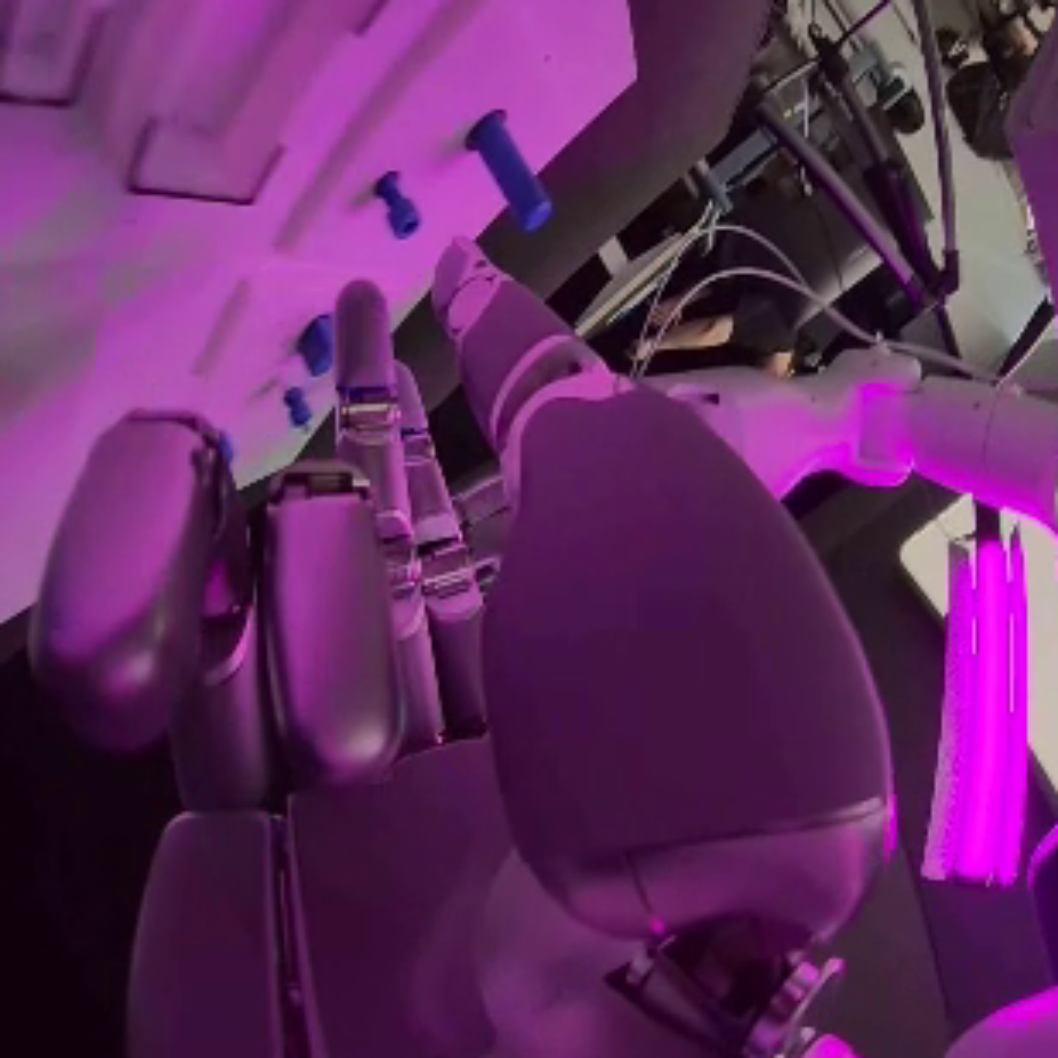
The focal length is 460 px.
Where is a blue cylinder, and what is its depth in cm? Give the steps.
Pixel: (518, 190)
Endpoints: (482, 122), (544, 220)
Apparent span = sqrt((544 - 482)^2 + (220 - 122)^2) = 116 px
Real span ≈ 4.5 cm
Distance = focal length * real span / apparent span = 460 * 4.5 / 116 = 17.8 cm
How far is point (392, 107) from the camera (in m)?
0.140
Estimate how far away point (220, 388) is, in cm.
21.0
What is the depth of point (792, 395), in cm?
36.6
